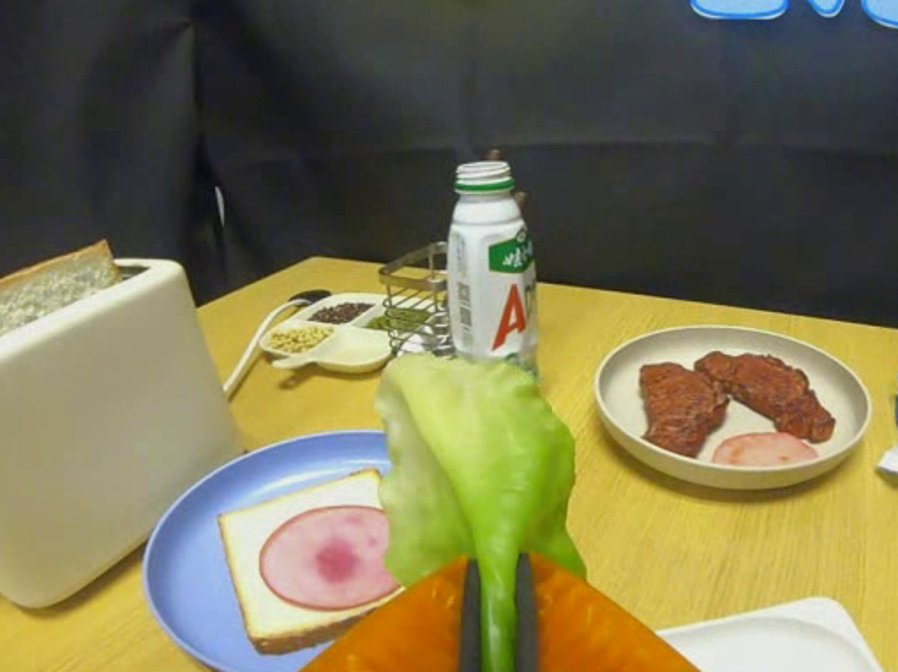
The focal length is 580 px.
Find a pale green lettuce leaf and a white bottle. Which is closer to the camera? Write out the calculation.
Pale green lettuce leaf: at (478, 466), depth ≈ 15.7 cm
White bottle: at (491, 270), depth ≈ 38.7 cm
Comparison: 15.7 < 38.7
Closer: pale green lettuce leaf
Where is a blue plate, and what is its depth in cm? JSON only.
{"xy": [187, 551], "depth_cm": 27.3}
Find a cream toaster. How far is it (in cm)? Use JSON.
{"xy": [55, 438], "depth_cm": 23.4}
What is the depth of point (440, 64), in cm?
66.8
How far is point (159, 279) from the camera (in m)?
0.298
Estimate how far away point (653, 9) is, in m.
0.544
